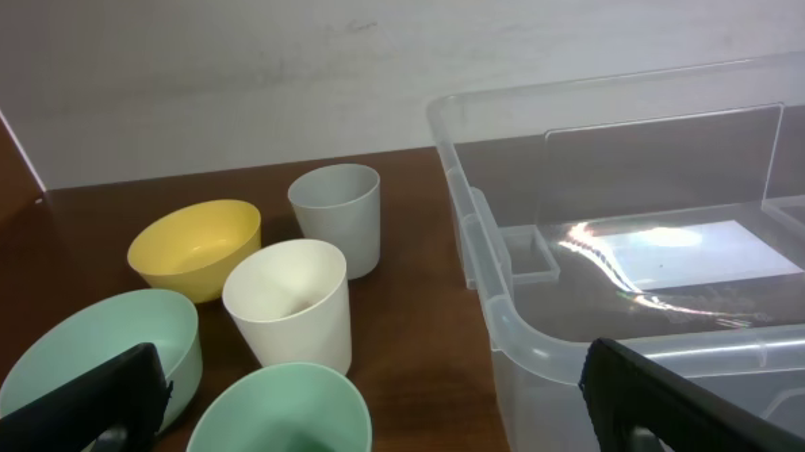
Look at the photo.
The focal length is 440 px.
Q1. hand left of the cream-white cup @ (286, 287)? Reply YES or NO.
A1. NO

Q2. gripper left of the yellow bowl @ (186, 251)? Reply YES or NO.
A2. NO

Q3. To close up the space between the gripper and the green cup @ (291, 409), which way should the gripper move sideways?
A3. left

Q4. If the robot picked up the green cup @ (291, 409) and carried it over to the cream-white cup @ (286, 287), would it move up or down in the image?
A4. up

